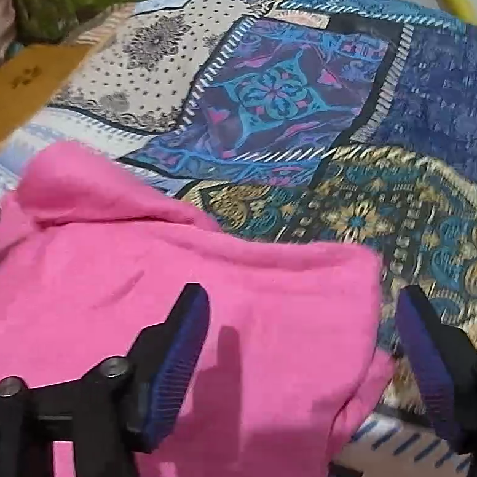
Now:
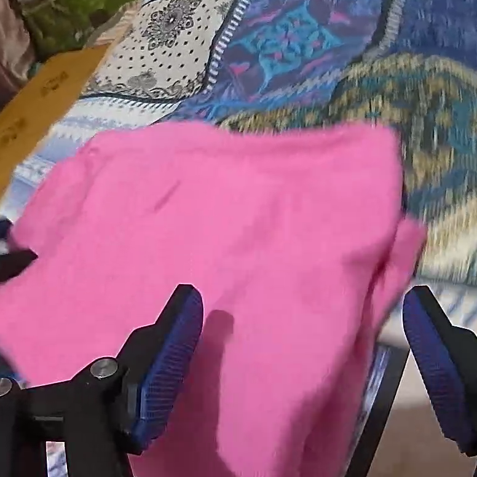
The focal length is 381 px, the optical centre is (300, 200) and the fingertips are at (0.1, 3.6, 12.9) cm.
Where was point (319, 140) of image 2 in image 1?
[299, 257]
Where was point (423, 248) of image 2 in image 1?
[388, 385]
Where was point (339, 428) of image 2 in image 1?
out of view
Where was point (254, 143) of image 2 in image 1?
[232, 244]
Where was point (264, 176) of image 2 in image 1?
[238, 287]
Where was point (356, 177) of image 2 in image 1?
[334, 308]
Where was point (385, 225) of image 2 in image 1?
[357, 369]
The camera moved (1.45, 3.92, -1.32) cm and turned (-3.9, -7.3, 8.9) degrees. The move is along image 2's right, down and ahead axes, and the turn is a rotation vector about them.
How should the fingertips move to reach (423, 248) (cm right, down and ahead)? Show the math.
Same point in image 1: (388, 385)
Lens distortion: too large to triangulate
Depth by eye ≈ 16.2 cm
Right of the camera ≈ 5.5 cm
Down from the camera ≈ 2.1 cm
Offset = (right, down, depth) - fingertips = (5.5, 2.1, 16.2) - (0.1, 3.6, 12.9) = (5.4, -1.5, 3.3) cm
Would closing now pinch that exact spot? no
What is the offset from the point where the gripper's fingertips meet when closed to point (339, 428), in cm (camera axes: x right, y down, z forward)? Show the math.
Same point in image 1: out of view, so can't triangulate
Depth by eye ≈ 11.9 cm
Right of the camera ≈ 1.4 cm
Down from the camera ≈ 8.2 cm
Offset = (right, down, depth) - fingertips = (1.4, 8.2, 11.9) - (0.1, 3.6, 12.9) = (1.3, 4.6, -1.0) cm
Would closing now pinch that exact spot? no
